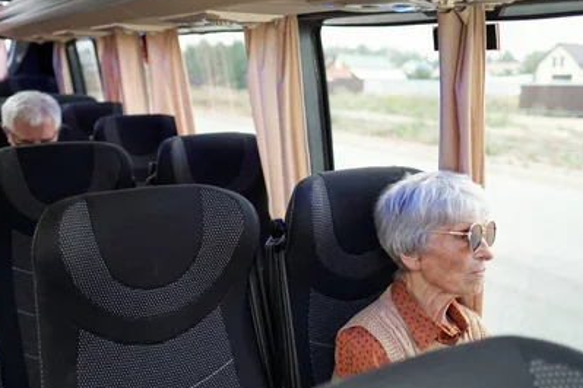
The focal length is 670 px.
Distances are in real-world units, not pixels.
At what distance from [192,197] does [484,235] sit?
799mm

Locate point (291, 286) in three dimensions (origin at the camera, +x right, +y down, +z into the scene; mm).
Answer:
(0, 274, 1965)

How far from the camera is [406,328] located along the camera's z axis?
69.0 inches

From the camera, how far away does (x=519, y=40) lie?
2.54 metres

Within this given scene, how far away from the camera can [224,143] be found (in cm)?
373

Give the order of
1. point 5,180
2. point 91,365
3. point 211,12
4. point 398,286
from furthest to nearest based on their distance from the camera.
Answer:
1. point 211,12
2. point 5,180
3. point 398,286
4. point 91,365

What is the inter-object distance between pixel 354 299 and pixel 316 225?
266mm

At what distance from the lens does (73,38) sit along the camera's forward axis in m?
6.77

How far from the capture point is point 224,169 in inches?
146

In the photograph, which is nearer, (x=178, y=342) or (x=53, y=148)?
(x=178, y=342)

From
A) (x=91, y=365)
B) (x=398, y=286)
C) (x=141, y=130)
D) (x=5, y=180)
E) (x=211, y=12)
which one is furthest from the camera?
(x=141, y=130)

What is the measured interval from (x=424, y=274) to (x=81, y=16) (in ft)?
9.82

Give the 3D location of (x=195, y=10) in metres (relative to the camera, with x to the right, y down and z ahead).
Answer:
(-0.44, -0.83, 3.07)

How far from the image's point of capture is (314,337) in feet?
6.51

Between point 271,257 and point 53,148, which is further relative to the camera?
point 53,148

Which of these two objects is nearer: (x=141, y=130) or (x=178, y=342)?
(x=178, y=342)

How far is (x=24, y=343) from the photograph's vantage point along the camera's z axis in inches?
89.4

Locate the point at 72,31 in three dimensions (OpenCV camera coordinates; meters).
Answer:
(-1.79, -1.33, 5.46)

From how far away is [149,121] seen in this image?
506 centimetres

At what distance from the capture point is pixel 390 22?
10.6 ft

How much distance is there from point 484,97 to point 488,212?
844mm

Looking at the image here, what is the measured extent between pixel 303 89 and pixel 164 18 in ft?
2.79

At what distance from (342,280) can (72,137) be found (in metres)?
3.73
